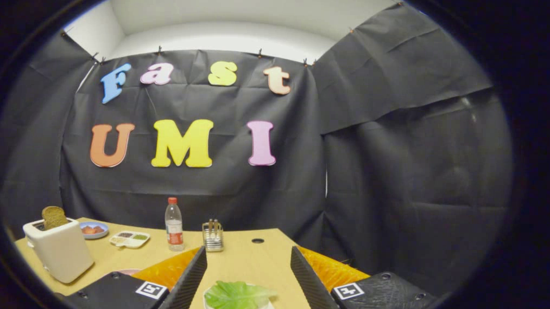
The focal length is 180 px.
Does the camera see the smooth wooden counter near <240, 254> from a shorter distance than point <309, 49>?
yes

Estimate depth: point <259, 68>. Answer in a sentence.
Point <259, 68> appears at a camera distance of 117.0 centimeters.

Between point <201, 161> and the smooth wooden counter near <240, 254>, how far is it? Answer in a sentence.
The smooth wooden counter near <240, 254> and point <201, 161> are 63.3 centimeters apart.

